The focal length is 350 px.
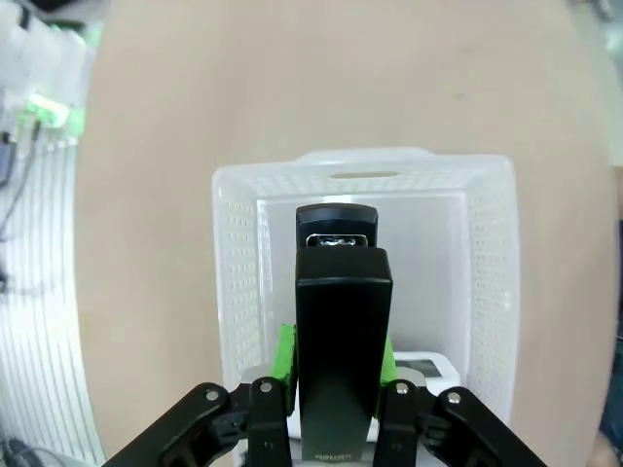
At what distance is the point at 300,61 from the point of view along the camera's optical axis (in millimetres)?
314

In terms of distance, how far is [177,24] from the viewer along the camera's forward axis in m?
0.329

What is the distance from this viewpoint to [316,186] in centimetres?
27.8

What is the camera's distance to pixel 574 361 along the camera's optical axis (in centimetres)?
27.6

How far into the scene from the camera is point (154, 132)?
12.77 inches

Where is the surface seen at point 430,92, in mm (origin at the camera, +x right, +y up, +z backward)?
(112, 141, -301)

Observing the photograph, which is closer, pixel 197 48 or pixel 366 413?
pixel 366 413

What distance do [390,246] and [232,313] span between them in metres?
0.144

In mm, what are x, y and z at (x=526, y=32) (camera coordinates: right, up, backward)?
(240, 234, -293)

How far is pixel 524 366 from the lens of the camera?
28.2 cm

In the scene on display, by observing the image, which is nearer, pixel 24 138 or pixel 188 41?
pixel 188 41

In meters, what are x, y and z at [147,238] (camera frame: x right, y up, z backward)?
(-0.162, 0.002, -0.320)

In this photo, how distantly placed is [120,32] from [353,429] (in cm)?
47.0

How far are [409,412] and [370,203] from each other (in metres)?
0.222

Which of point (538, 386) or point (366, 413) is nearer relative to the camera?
point (366, 413)

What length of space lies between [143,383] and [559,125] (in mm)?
507

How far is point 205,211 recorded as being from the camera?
31.6 centimetres

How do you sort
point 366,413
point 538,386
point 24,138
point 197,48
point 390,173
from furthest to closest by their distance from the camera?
point 24,138 > point 197,48 > point 538,386 > point 390,173 > point 366,413

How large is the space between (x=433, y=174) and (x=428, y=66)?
0.133m

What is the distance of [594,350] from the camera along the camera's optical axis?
0.898ft

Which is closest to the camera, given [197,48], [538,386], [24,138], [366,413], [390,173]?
[366,413]

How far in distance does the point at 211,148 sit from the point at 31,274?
46.1 cm

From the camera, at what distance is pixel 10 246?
0.491m
